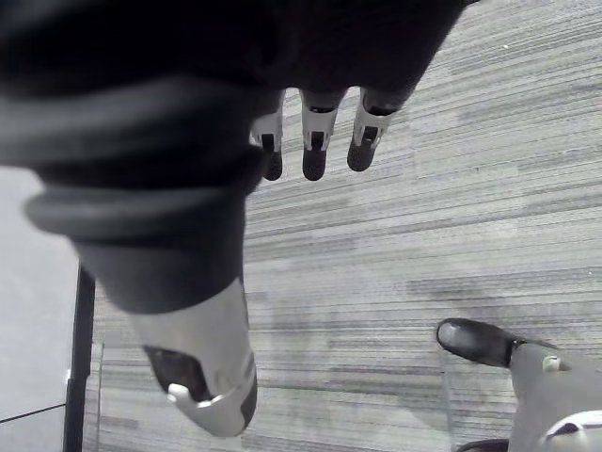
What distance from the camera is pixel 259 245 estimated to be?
0.788 meters

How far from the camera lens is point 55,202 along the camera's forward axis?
0.047 metres

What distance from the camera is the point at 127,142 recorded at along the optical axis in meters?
0.043

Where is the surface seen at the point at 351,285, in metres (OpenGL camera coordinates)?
(0.136, -0.114, -0.657)

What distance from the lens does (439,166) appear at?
0.630 meters

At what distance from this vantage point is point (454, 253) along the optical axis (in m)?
0.586

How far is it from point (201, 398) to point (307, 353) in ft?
2.113

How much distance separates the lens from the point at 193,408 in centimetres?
7.7

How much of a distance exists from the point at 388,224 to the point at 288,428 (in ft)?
1.703

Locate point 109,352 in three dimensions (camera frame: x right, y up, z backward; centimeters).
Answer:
(-60.4, -38.3, -93.9)

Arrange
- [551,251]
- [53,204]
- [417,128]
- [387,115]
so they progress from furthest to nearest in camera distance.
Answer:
[417,128], [551,251], [387,115], [53,204]

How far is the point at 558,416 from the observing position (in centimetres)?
22.2

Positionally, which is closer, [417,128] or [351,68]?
[351,68]

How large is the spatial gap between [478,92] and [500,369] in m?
0.575

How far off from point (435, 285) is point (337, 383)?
30.1 centimetres

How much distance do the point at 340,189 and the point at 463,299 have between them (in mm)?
361

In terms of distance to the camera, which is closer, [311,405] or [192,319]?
[192,319]

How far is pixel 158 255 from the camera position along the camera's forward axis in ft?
0.175

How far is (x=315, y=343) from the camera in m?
0.666

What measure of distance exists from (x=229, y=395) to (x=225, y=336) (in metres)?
0.019

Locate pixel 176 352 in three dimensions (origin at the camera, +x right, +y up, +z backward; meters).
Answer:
(-0.027, -0.027, -0.066)

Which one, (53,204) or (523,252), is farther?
(523,252)

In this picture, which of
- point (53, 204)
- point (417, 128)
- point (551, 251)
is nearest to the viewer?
point (53, 204)
